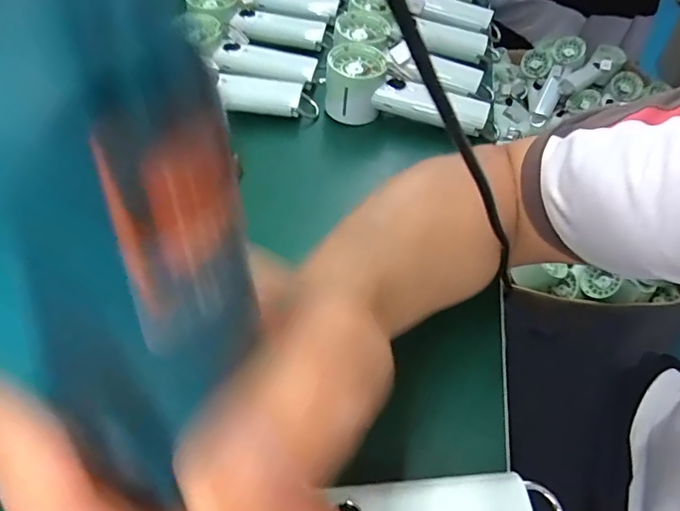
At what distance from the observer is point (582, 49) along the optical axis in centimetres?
99.9

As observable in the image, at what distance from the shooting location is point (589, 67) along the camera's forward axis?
1.012 m

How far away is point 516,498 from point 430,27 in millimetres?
540

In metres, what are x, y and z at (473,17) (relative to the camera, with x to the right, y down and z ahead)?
(0.174, -0.311, 0.624)

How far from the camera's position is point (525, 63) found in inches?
43.02

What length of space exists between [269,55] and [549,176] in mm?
390

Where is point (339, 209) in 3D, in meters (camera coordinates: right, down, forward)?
(0.000, -0.060, 0.627)

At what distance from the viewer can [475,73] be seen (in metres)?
0.541

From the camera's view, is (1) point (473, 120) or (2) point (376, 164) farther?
(2) point (376, 164)

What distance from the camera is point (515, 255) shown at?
0.352 metres

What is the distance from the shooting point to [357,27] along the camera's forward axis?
1.853 ft

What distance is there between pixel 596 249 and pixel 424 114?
0.896 feet

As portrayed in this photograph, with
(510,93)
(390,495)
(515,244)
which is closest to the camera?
(390,495)

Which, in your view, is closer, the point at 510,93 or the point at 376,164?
the point at 376,164

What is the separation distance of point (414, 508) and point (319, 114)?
411 millimetres

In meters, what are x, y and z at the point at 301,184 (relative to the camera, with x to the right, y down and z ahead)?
(-0.049, -0.090, 0.610)

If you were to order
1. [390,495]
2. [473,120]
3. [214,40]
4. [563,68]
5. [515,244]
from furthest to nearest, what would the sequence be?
[563,68] → [214,40] → [473,120] → [515,244] → [390,495]

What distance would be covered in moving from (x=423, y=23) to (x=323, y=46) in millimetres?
131

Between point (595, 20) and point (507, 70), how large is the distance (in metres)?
0.242

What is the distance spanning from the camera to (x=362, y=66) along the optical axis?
0.514 metres

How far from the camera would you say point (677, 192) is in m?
0.236

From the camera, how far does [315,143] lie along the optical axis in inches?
22.09

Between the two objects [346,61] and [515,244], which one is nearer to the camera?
[515,244]
